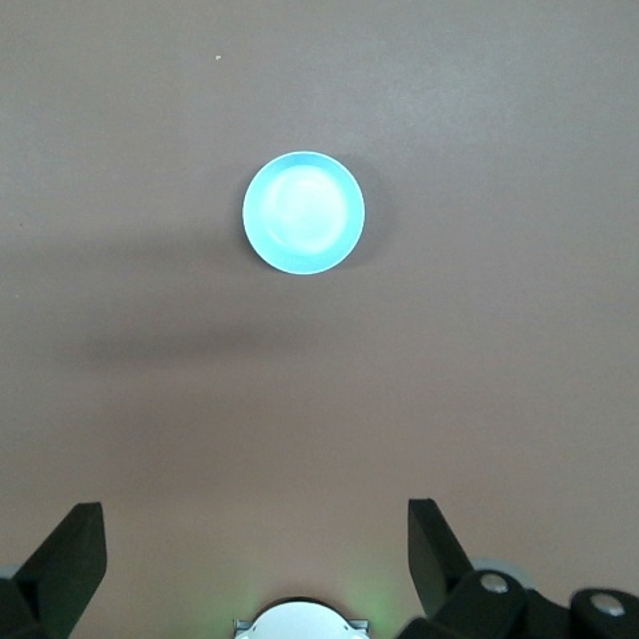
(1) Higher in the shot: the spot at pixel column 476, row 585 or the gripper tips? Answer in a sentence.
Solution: In the shot, the gripper tips appear higher than the spot at pixel column 476, row 585.
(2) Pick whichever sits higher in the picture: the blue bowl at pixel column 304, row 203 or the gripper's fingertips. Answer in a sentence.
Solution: In the picture, the blue bowl at pixel column 304, row 203 appears higher than the gripper's fingertips.
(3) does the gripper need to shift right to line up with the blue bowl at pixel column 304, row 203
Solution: yes
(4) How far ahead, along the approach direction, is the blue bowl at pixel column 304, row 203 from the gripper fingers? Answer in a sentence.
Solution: The approach-axis offset between the TCP and the blue bowl at pixel column 304, row 203 is 39.6 centimetres.
